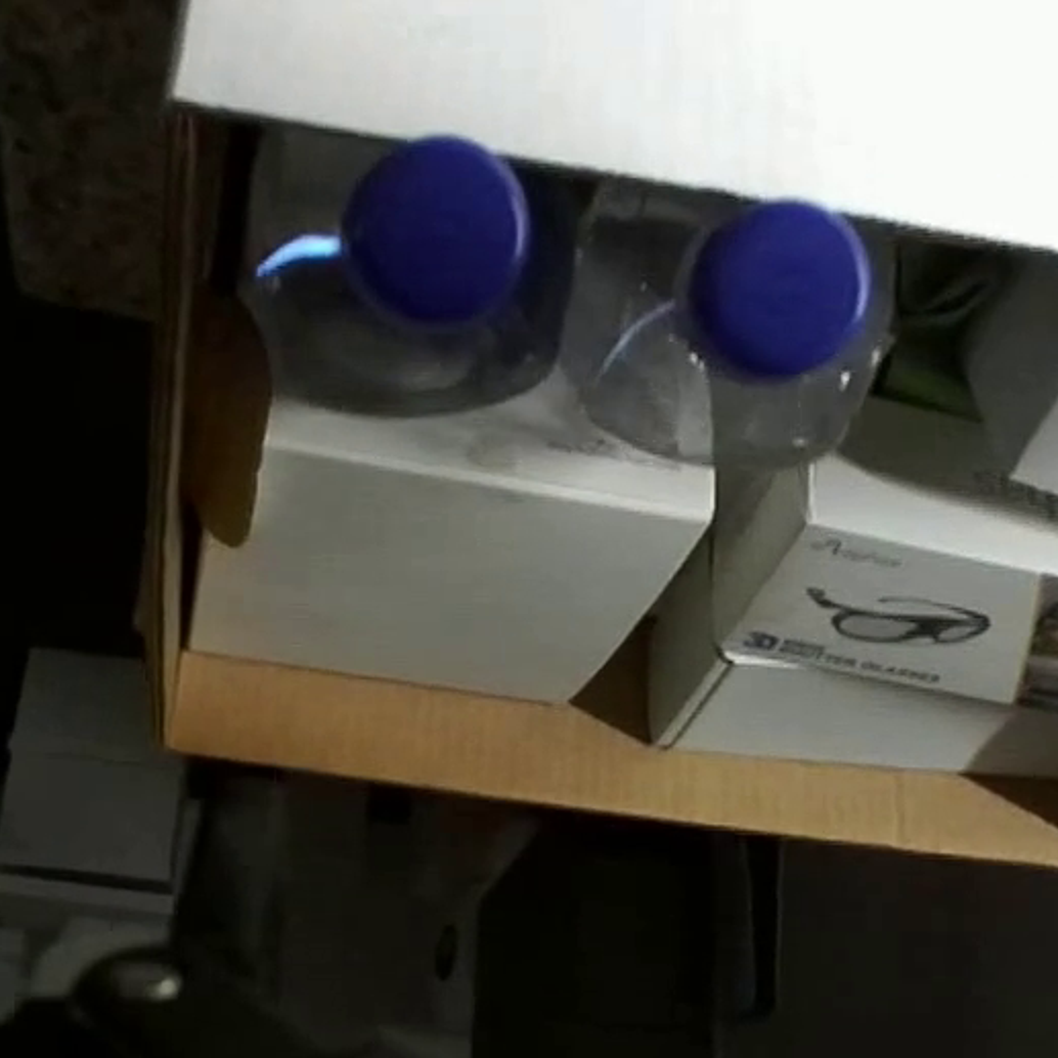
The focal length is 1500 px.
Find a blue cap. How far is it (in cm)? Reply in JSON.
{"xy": [438, 222], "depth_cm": 24.8}
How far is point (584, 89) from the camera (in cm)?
26.7
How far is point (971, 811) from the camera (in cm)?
58.2
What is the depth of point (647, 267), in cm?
29.6
